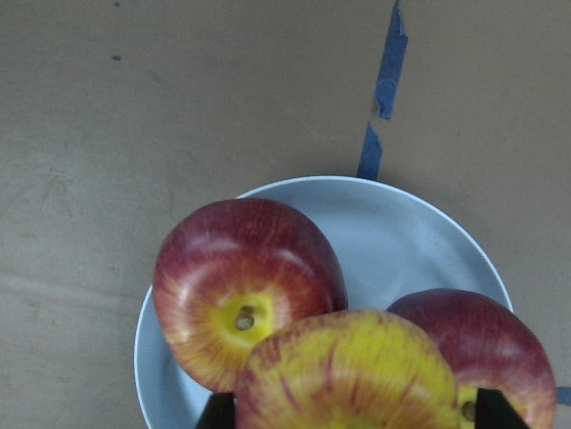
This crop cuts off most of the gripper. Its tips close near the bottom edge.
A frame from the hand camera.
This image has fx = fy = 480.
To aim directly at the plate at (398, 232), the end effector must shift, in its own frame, up.
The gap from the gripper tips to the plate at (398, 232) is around 3.7 inches.
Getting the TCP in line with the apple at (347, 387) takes 0.2 inches left and 1.0 inches up.
